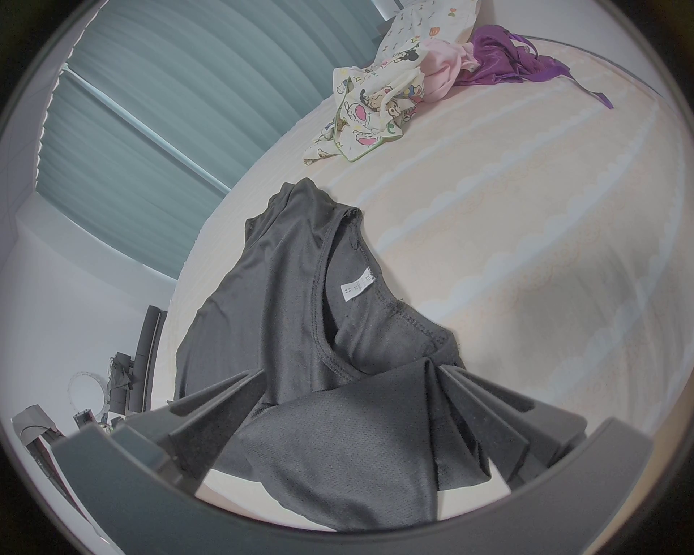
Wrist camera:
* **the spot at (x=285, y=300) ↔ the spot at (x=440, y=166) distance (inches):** 9
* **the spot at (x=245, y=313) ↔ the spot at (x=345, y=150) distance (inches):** 12
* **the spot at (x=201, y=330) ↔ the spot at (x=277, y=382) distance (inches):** 12
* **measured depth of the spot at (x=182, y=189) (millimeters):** 1225
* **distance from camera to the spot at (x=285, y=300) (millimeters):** 205
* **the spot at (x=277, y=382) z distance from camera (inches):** 6
